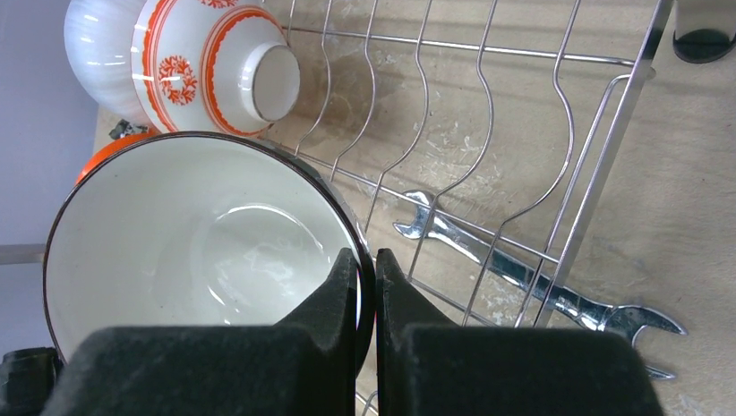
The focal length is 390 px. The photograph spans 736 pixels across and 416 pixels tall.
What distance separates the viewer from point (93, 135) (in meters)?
0.711

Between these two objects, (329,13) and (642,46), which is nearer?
(642,46)

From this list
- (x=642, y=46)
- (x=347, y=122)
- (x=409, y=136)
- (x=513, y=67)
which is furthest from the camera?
(x=347, y=122)

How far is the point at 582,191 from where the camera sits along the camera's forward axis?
0.667 ft

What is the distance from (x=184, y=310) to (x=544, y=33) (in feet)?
0.758

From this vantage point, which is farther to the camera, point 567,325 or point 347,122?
point 347,122

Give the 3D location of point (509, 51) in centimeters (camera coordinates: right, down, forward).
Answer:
(8.3, -9.2, 22.8)

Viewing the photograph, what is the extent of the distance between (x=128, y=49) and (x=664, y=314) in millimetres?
325

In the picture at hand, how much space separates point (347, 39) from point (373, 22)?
0.088ft

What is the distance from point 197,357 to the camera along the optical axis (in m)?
0.033

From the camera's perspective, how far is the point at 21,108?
62.9 centimetres

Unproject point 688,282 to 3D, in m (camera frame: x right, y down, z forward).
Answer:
(0.148, 0.034, 0.175)

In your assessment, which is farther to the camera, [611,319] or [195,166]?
[611,319]

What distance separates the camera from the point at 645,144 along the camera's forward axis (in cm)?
18.6

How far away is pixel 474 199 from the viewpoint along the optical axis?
24.1 cm

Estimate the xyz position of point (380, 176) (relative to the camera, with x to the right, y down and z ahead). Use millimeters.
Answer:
(9, -23, 285)

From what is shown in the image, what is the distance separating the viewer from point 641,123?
187 millimetres

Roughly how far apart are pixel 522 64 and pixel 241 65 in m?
0.169

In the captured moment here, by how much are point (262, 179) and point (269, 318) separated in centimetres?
5.9

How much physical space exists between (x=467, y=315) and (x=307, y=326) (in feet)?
0.615

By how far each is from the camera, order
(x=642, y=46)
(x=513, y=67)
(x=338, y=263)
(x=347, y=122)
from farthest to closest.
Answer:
(x=347, y=122) → (x=513, y=67) → (x=642, y=46) → (x=338, y=263)

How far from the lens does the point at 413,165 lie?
0.270m

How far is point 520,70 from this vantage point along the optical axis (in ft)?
0.737
